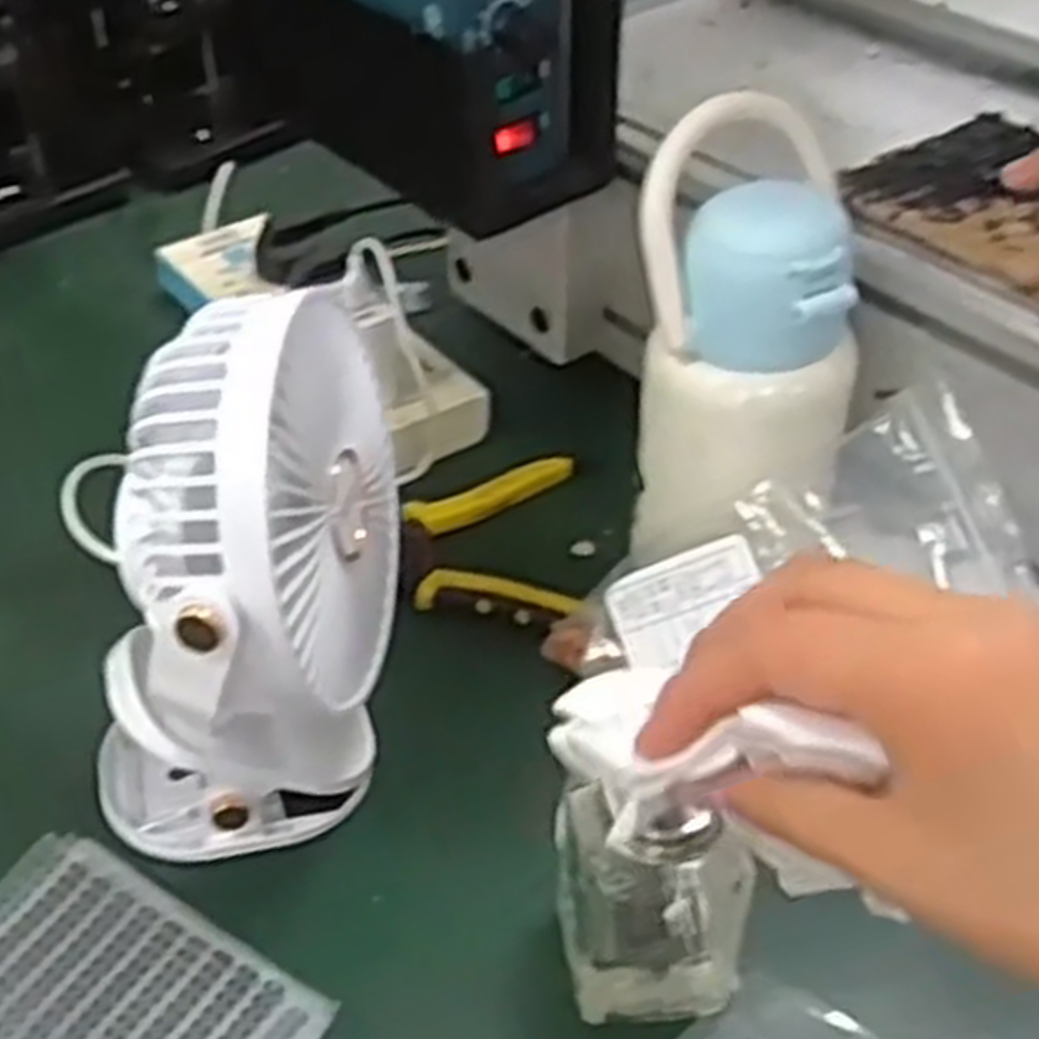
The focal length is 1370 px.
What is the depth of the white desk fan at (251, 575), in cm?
50.3
